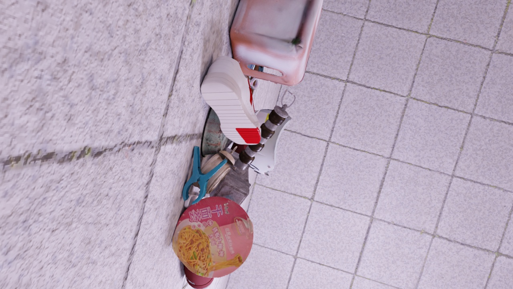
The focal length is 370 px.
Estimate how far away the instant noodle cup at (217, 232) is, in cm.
86.0
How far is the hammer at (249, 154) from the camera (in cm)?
92.7
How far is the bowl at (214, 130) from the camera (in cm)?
88.4
